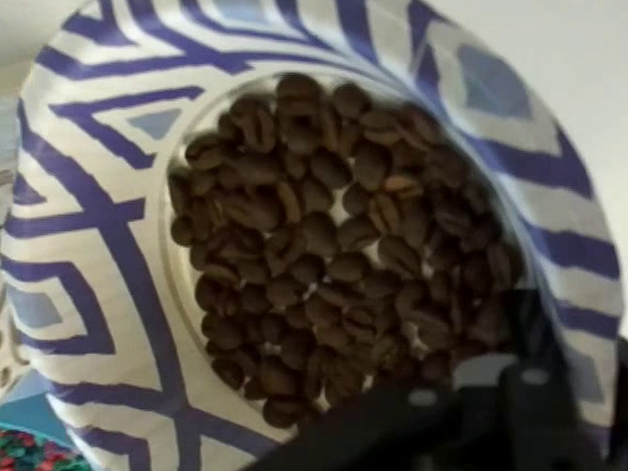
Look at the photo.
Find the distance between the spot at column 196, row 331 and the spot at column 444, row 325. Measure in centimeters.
About 7.1 cm apart.
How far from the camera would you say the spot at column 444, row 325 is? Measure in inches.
6.7 in, roughly.
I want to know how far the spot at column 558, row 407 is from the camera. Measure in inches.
I'd estimate 4.5 in.
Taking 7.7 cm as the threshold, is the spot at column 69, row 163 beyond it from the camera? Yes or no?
yes
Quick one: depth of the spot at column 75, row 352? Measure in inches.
Maybe 7.9 in.
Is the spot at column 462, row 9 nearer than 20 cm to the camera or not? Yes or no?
no
